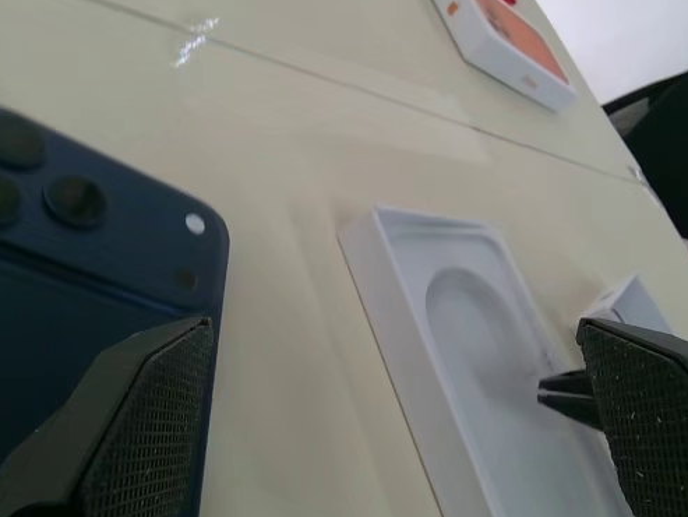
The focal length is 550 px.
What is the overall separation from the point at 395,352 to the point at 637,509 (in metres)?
0.129

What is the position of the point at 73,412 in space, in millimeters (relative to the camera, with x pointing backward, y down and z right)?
(-66, 19, -33)

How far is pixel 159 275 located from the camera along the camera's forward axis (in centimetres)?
15.2

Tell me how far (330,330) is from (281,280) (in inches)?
0.99

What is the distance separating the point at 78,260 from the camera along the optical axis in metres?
0.139

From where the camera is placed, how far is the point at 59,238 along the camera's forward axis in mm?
138

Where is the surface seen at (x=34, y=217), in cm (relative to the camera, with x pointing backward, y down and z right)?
(-13.6, -1.0, -7.7)

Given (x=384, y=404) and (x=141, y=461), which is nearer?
(x=141, y=461)

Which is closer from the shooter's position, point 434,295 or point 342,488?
point 342,488

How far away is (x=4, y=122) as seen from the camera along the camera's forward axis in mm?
143

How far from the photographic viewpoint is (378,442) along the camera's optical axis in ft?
0.606

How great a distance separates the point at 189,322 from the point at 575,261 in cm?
36.6

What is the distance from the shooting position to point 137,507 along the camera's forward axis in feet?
0.221

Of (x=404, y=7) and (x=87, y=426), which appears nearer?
(x=87, y=426)

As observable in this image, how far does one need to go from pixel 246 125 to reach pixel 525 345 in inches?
6.42

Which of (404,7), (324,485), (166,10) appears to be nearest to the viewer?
(324,485)

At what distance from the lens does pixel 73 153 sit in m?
0.153

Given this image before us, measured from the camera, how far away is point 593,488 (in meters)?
0.247

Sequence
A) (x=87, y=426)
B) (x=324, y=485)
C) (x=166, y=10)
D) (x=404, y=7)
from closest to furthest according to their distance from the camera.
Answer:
1. (x=87, y=426)
2. (x=324, y=485)
3. (x=166, y=10)
4. (x=404, y=7)

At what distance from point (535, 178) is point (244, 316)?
0.332 meters

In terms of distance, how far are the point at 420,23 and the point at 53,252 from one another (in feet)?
1.254

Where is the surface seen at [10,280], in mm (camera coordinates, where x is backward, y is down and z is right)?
(-125, 5, -76)

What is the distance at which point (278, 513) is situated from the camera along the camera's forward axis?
14.5cm
